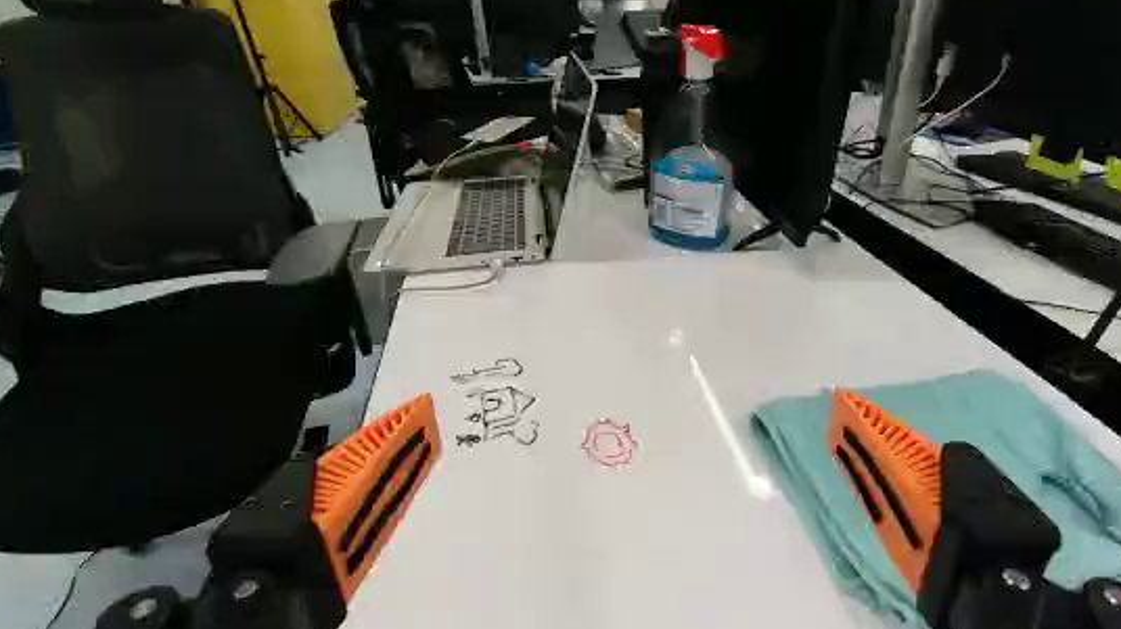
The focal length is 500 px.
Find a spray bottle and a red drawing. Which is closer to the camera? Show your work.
Spray bottle: at (689, 174), depth: about 63.0 cm
Red drawing: at (609, 441), depth: about 39.3 cm
Compare the depths: 39.3 < 63.0
Closer: red drawing
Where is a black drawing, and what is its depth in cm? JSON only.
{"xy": [502, 412], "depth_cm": 41.8}
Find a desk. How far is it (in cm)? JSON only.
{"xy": [576, 611], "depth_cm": 28.5}
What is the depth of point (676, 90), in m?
0.659
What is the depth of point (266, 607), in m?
0.098
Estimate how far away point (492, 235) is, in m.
0.684
